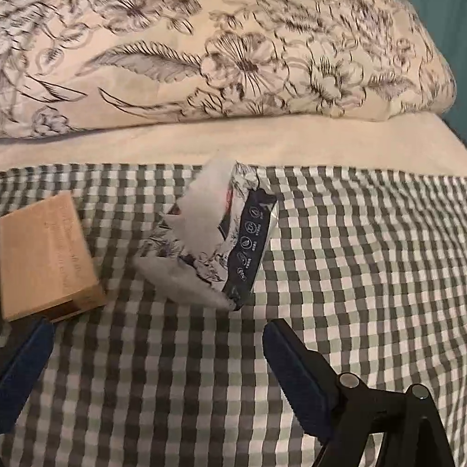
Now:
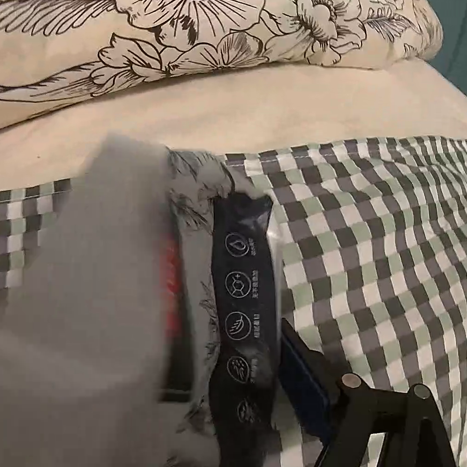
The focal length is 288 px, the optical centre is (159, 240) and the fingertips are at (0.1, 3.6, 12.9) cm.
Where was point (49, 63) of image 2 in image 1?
[158, 98]
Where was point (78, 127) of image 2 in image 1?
[168, 136]
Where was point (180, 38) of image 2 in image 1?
[234, 95]
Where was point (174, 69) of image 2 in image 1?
[229, 113]
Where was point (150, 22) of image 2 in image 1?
[218, 84]
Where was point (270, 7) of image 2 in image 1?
[292, 78]
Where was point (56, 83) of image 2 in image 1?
[160, 109]
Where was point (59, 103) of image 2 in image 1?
[158, 120]
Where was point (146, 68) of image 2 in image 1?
[213, 110]
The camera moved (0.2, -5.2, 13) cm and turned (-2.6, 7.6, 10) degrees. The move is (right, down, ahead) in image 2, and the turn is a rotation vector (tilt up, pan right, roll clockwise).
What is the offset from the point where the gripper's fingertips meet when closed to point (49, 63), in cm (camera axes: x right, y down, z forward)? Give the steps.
In image 1: (158, 98)
Lens distortion: too large to triangulate
Depth by eye ≈ 14.5 cm
Right of the camera ≈ -6.9 cm
Down from the camera ≈ -11.0 cm
Offset = (right, down, depth) − fingertips = (-6.9, -11.0, 14.5) − (0.1, 3.6, 12.9) = (-7.0, -14.6, 1.6) cm
Is that point where the fingertips would close? no
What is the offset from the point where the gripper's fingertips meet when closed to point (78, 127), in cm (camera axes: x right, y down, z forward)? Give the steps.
In image 1: (168, 136)
Lens distortion: too large to triangulate
Depth by eye ≈ 17.7 cm
Right of the camera ≈ -5.5 cm
Down from the camera ≈ -7.5 cm
Offset = (right, down, depth) − fingertips = (-5.5, -7.5, 17.7) − (0.1, 3.6, 12.9) = (-5.6, -11.1, 4.8) cm
Is that point where the fingertips would close? no
